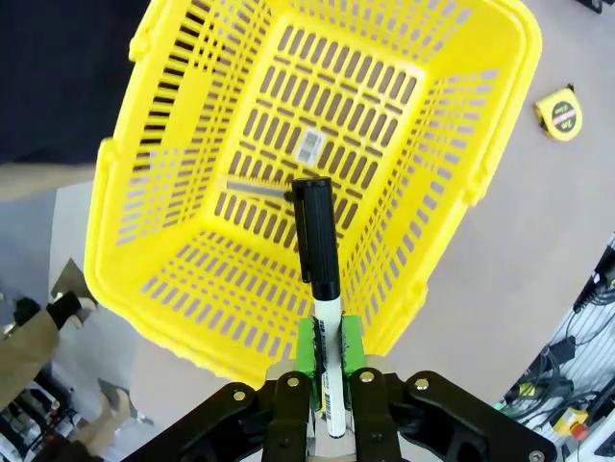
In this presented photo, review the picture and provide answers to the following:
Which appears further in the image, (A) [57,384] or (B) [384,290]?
(A) [57,384]

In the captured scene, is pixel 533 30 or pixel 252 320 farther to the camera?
pixel 252 320

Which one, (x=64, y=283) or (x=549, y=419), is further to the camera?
(x=64, y=283)

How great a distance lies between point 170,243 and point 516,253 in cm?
42.9

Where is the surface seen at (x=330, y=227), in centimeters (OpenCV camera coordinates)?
(0.9, -0.2, 13.0)

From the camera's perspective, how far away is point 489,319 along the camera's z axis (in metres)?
0.434

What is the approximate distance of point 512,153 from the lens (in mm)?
366

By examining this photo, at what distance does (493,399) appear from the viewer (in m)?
0.477

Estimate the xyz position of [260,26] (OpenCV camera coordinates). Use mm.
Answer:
(-49, -223, 327)

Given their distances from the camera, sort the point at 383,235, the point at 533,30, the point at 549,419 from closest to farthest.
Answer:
the point at 533,30
the point at 383,235
the point at 549,419

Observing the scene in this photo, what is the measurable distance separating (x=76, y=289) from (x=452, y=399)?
207.2 cm

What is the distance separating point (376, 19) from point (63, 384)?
2.839m

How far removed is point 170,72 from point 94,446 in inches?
76.88

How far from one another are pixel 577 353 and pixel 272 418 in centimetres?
82.5

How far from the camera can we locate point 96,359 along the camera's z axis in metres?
1.786

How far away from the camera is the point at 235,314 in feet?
1.066

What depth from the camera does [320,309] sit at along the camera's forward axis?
0.136 metres

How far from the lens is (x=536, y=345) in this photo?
0.438 metres

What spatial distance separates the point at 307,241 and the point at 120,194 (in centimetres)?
20.4

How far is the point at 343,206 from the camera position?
412 millimetres

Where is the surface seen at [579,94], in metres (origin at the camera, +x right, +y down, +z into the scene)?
(0.357, -0.181, 0.326)

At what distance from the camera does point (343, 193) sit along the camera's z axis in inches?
15.83

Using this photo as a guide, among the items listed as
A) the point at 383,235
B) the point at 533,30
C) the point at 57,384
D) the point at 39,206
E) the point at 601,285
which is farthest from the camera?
the point at 57,384
